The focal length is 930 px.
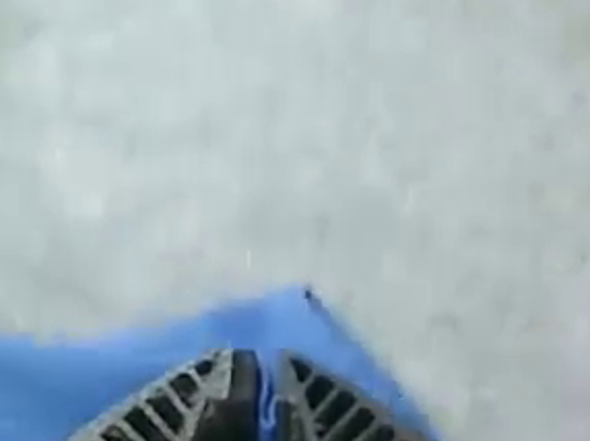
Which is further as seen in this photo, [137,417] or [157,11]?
[157,11]

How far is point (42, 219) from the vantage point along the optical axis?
0.364 meters

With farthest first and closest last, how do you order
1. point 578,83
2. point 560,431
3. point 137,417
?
point 578,83
point 560,431
point 137,417

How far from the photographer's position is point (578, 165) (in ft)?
1.313

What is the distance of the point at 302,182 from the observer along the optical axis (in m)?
0.383

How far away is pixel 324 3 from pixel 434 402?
0.201 meters

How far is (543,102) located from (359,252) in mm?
120

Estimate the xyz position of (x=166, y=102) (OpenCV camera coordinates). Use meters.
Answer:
(-0.055, -0.050, 0.400)

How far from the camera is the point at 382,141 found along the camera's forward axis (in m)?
0.399

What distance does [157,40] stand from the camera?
0.418m

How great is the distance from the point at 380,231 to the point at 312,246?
0.094ft

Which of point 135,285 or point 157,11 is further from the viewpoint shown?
point 157,11

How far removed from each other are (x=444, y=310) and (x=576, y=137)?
0.110 meters

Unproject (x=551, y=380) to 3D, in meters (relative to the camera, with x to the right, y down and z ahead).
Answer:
(0.095, 0.059, 0.344)

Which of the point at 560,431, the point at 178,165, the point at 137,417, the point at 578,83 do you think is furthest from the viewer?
the point at 578,83

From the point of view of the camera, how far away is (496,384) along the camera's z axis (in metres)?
0.341

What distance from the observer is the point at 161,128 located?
0.392 meters

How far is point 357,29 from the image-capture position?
0.432 m

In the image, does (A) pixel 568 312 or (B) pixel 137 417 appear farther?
(A) pixel 568 312

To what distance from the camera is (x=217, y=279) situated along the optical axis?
1.167ft

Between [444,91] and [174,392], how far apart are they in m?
0.312

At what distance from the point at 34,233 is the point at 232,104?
0.329 ft

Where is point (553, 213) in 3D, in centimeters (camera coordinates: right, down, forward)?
(10.7, -0.3, 38.5)
